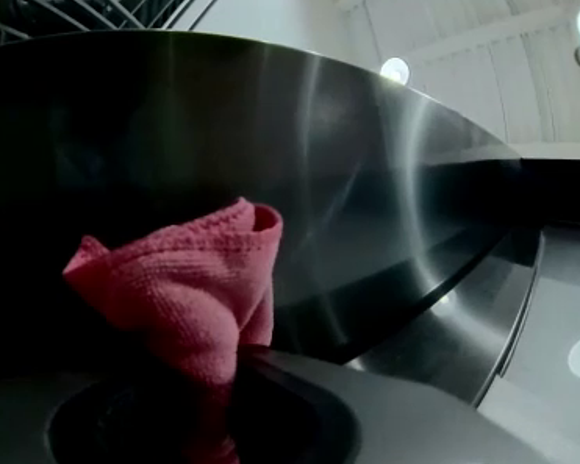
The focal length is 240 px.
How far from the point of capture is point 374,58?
11.160 feet

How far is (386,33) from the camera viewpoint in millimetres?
3118

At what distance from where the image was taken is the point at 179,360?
0.07 metres

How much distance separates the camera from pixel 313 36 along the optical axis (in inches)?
126.63

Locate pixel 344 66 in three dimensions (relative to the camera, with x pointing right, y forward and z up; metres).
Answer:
(0.044, 0.147, 0.111)

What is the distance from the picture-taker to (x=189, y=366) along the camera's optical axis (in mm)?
73

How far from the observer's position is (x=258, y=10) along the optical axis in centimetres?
253.4

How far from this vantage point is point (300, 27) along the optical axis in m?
3.05

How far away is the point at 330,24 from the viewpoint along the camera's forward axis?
3.37m

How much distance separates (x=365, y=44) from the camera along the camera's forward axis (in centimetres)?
340.2
